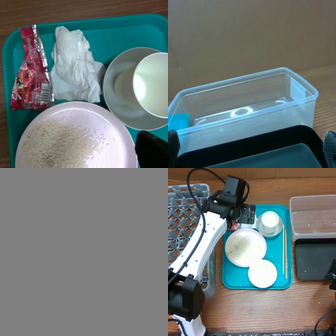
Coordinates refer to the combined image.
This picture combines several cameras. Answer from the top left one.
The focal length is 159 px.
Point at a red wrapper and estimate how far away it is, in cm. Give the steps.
Position in the image: (30, 70)
Edges: (32, 110), (35, 24)
Size in pixels = sqrt((35 - 32)^2 + (110 - 24)^2) = 86 px
True size ≈ 13.1 cm
Distance from the camera = focal length * true size / size in pixels = 159 * 13.1 / 86 = 24.2 cm
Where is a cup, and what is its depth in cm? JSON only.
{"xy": [162, 85], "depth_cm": 22.1}
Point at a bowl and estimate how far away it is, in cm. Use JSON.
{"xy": [124, 109], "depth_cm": 25.2}
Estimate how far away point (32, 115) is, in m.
0.265
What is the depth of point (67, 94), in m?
0.263
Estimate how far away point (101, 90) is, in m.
0.242
